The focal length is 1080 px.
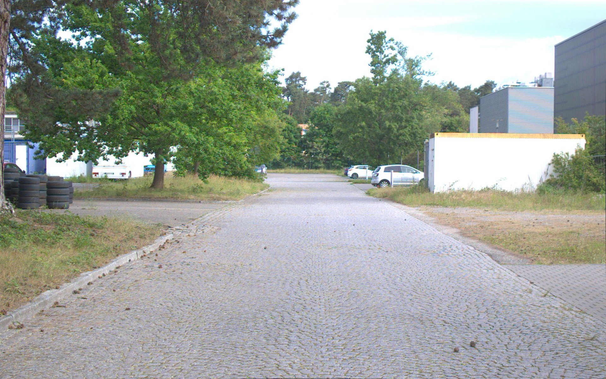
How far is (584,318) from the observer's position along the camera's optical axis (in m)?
11.5

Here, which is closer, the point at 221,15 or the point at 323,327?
the point at 323,327

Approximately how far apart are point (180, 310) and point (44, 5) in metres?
16.5

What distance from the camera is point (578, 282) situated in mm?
14778

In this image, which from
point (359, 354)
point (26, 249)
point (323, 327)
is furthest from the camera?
point (26, 249)

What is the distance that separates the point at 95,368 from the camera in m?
8.28

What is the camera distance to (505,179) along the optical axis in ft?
144

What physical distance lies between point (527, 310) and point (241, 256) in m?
7.36

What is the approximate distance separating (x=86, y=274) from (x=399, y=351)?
594 cm

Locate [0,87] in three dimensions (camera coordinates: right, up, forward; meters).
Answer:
(-5.27, 1.72, 18.96)

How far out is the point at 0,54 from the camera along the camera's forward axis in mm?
18986

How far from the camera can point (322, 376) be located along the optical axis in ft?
26.3

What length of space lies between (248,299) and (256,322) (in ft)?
5.49

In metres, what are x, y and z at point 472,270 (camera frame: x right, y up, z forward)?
(2.55, -1.25, 16.12)

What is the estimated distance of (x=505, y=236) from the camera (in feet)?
77.9

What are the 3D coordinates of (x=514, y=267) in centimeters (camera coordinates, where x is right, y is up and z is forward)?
(333, -127, 1686)

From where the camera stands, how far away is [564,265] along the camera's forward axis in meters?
17.7

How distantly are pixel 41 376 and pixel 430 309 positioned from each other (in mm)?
4969

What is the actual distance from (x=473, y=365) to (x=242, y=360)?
1839 millimetres

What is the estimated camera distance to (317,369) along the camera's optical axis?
8.26 metres

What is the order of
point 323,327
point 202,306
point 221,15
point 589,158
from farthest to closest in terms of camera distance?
point 589,158 > point 221,15 > point 202,306 > point 323,327

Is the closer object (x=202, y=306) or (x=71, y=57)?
(x=202, y=306)

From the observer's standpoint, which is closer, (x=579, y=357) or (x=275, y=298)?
(x=579, y=357)
